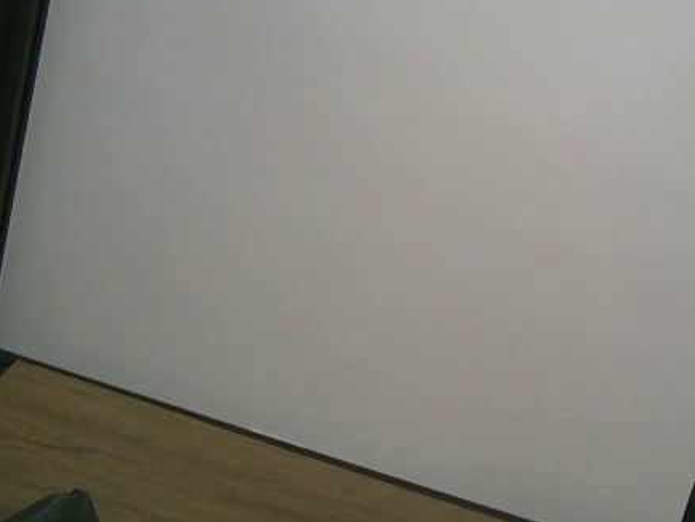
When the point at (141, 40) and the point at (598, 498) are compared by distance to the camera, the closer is the point at (141, 40).
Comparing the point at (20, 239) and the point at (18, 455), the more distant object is the point at (20, 239).
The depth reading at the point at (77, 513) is 3.5 inches.
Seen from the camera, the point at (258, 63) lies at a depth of 22.1 inches.
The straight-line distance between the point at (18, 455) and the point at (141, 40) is 14.3 inches.
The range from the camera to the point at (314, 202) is 23.6 inches.
